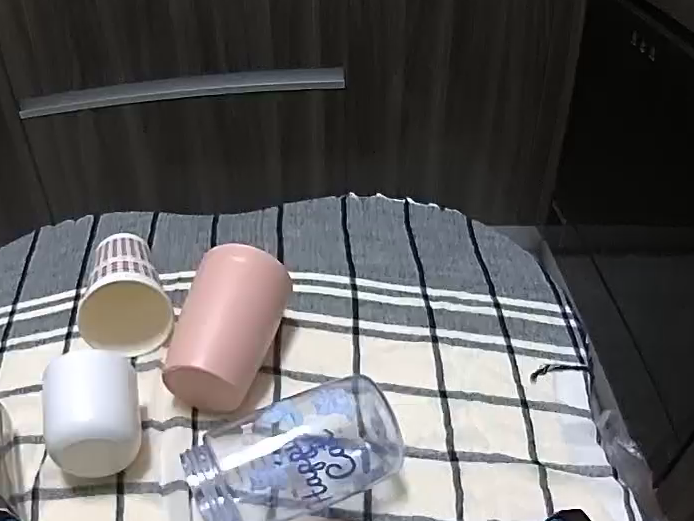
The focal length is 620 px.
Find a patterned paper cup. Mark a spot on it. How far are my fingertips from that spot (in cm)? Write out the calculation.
Where the fingertips would meet: at (285, 510), depth ≈ 12.9 cm
Patterned paper cup: at (127, 293), depth ≈ 44.4 cm
Ahead = object depth − fingertip depth = 44.4 − 12.9 = 31.5 cm
Right of the fingertips ≈ -11.4 cm
Down from the fingertips ≈ -7.1 cm
Total distance = √(ahead² + right² + down²) = √(31.5² + (-11.4)² + (-7.1)²) = 34.2 cm
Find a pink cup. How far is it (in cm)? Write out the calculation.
Pixel: (227, 339)
Edges: (192, 407), (259, 249)
Apparent span = √((259 − 192)² + (407 − 249)²) = 172 px
Physical span ≈ 12.1 cm
Depth = focal length × physical span ÷ apparent span = 620 × 12.1 ÷ 172 = 43.6 cm
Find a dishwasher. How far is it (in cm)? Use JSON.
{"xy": [690, 133], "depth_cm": 59.7}
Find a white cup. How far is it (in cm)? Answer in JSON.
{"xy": [92, 412], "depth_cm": 37.1}
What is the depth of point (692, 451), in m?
0.644
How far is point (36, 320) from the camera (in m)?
0.514
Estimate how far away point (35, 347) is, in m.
0.491
